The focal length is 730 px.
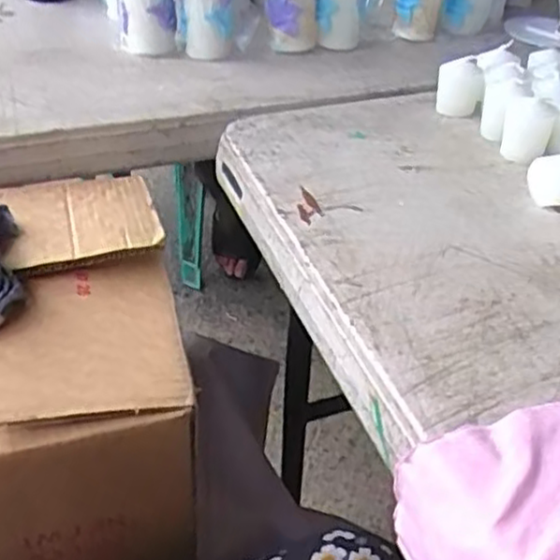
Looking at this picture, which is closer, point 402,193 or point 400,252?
point 400,252

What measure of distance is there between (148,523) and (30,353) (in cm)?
15.1

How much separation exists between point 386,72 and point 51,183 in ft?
1.191

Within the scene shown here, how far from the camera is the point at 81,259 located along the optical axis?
530 millimetres

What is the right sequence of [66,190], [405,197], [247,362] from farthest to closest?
[247,362] → [66,190] → [405,197]

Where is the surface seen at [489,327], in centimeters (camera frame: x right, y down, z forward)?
(12.3, 2.8, 43.0)

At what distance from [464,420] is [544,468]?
1.75 inches

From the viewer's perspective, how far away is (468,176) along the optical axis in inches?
22.56

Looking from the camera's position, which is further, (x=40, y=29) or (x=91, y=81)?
(x=40, y=29)

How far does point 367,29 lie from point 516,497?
683mm

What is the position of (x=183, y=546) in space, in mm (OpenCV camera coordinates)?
(-71, 196, 546)

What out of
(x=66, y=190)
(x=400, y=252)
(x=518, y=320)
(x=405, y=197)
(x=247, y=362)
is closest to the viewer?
(x=518, y=320)

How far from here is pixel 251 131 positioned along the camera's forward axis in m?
0.641

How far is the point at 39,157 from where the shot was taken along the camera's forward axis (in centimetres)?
63.9

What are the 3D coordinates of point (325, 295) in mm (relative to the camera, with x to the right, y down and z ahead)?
(29, 10, 462)

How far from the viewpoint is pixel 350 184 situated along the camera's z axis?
0.559 metres

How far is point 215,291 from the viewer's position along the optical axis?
1.675 m

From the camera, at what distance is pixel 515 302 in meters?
0.447

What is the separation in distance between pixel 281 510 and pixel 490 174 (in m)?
0.339

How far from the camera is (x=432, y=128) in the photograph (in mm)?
651

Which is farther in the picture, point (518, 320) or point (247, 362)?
point (247, 362)

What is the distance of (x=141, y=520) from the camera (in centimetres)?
51.3

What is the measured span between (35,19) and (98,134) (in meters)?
0.356
